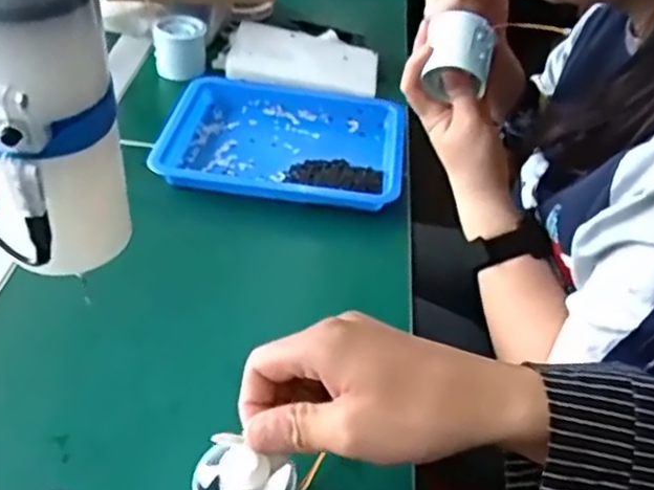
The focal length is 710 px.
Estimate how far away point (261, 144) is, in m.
0.66
